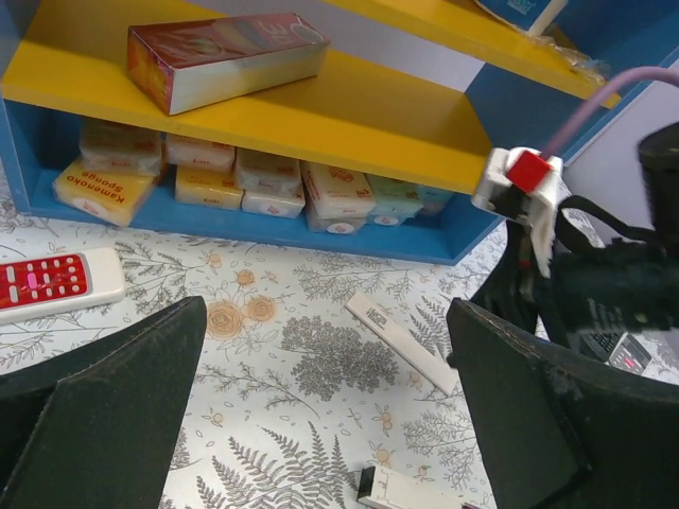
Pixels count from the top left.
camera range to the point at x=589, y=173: 89 centimeters
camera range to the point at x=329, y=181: 48 centimeters
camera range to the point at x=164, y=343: 12 centimeters
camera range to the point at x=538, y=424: 9 centimeters
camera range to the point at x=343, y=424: 39 centimeters
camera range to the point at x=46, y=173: 40 centimeters
